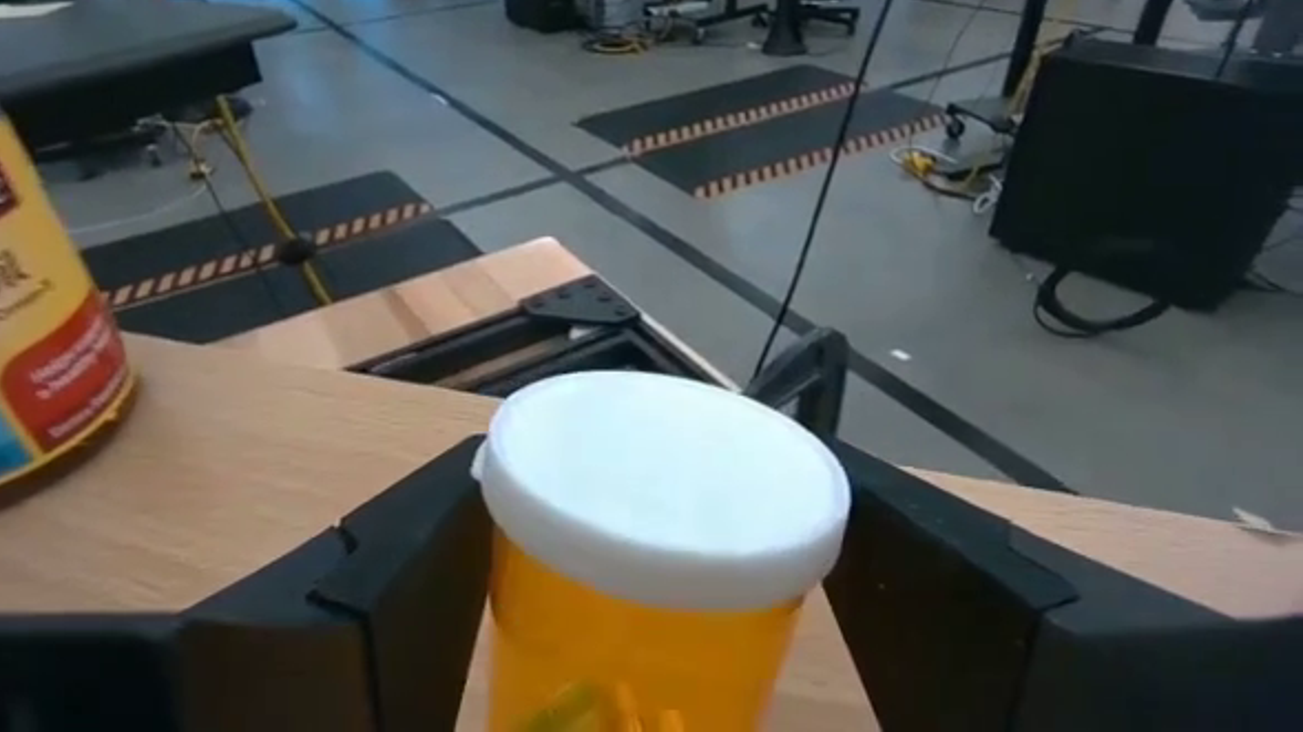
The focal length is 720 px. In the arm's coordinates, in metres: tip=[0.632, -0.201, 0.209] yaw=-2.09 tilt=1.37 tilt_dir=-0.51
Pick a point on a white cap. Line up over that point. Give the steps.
White cap: at (662, 487)
Where the gripper would land: (665, 671)
Gap right in the image ≈ -0.001 m
Gap up in the image ≈ -0.024 m (measured parallel to the ground, though from here the point appears above the landing spot)
Image right, in the arm's axes = (cos(yaw), sin(yaw)) = (cos(-2.09), sin(-2.09)) = (-0.496, -0.868)
Image up, in the arm's axes = (-sin(yaw), cos(yaw)) = (0.868, -0.496)
Move = gap right × image right + gap up × image up = -0.001 × (-0.496, -0.868) + (-0.024) × (0.868, -0.496) = (-0.020, 0.013) m
New position = tip + move = (0.632, -0.201) + (-0.020, 0.013) = (0.612, -0.188) m
Distance to move = √((-0.020)² + 0.013²) = 0.024 m
Lined up already (within 0.02 m)? 0.024 ≥ 0.02, so no
